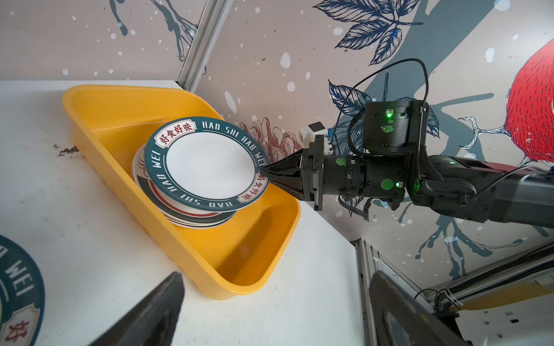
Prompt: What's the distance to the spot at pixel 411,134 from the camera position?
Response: approximately 0.227 meters

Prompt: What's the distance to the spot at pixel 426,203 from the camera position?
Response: approximately 0.225 meters

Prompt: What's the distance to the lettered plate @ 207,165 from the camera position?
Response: approximately 0.303 meters

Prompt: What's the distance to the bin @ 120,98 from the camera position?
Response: approximately 0.314 meters

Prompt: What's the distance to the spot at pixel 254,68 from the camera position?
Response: approximately 0.543 meters

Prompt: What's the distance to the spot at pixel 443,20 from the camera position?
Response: approximately 0.383 meters

